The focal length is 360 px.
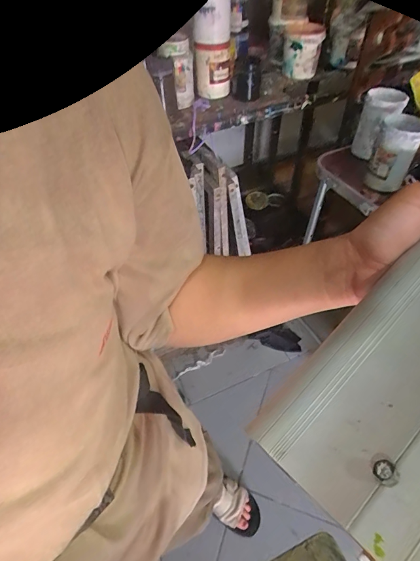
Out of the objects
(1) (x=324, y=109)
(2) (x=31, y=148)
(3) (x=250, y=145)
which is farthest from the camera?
(3) (x=250, y=145)

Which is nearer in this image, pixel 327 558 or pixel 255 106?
pixel 327 558

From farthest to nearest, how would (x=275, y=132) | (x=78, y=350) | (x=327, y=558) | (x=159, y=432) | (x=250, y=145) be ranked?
(x=250, y=145) → (x=275, y=132) → (x=159, y=432) → (x=327, y=558) → (x=78, y=350)

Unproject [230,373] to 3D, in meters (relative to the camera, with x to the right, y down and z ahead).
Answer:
(0.075, 0.341, 1.330)

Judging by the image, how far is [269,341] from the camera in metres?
1.40

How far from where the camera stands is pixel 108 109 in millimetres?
177

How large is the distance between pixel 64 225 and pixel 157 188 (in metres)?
0.07

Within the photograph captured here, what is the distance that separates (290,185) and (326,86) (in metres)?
0.47

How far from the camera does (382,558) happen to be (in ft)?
0.41

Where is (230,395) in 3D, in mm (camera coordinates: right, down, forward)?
(73, 408, 1290)

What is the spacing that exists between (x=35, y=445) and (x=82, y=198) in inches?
5.37

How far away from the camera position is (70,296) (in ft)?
0.59

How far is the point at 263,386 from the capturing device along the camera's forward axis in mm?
1304

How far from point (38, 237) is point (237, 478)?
1121 millimetres

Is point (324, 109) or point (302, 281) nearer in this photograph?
point (302, 281)

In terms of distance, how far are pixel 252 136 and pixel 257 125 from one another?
0.07 metres

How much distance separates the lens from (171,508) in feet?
1.37

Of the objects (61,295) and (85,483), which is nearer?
(61,295)

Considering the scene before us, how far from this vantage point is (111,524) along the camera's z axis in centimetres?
27.8

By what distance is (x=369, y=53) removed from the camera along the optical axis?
1056mm

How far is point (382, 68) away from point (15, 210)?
1.22 meters

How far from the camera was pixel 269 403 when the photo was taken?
4.146ft

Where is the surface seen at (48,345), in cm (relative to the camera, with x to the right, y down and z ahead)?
(-8.0, 3.2, 18.0)
